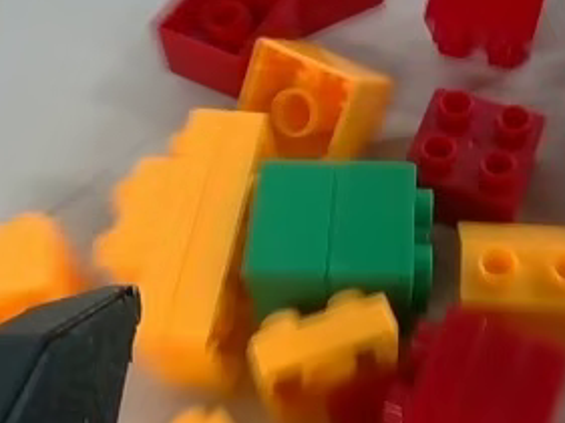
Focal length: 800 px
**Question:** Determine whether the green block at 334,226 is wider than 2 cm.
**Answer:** yes

